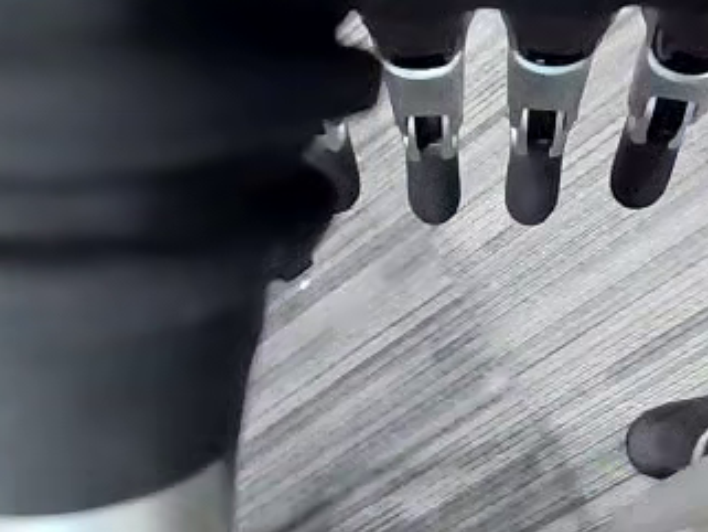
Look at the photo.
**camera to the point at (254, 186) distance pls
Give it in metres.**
I'd estimate 0.062 metres.

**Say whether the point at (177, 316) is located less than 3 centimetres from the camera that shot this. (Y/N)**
N

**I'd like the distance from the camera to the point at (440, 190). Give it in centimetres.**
Maybe 19.6 centimetres.

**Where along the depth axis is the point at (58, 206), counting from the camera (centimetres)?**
I'd say 5.6 centimetres.

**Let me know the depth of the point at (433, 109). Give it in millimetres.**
157 millimetres.

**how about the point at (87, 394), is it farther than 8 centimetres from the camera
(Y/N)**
N

